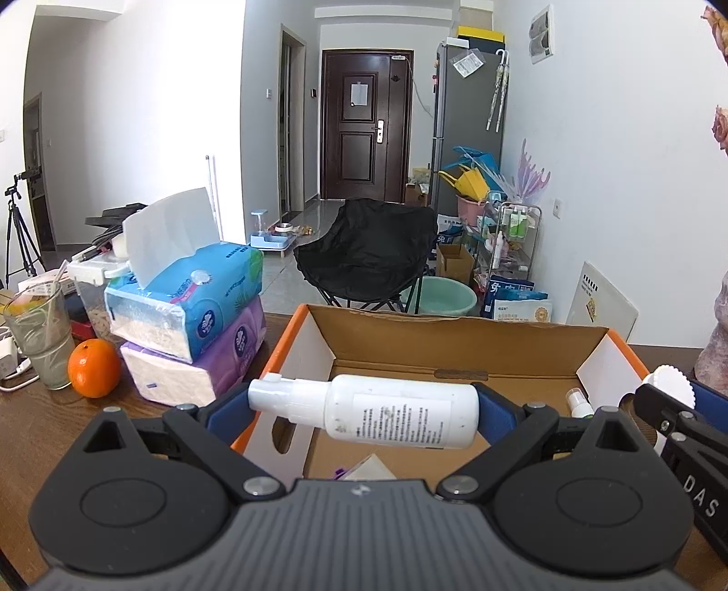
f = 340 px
What's the distance from my viewpoint to the spot at 523,148? Use m.
1.92 m
What's the distance from my viewpoint to the spot at 350,153? Use m.
4.21 m
What's the distance from my viewpoint to the spot at 279,161? Use m.
3.11 m
